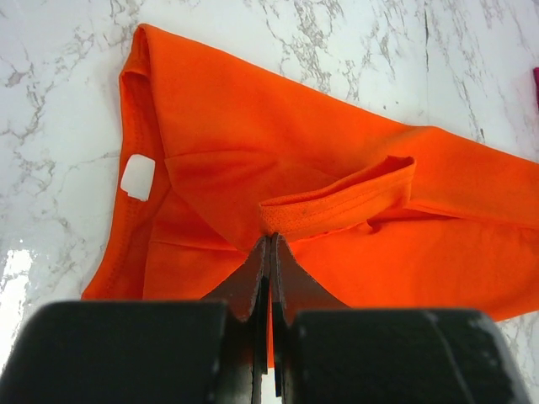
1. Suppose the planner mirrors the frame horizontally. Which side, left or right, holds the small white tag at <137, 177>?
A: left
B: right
B
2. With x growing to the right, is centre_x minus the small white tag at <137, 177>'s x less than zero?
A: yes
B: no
B
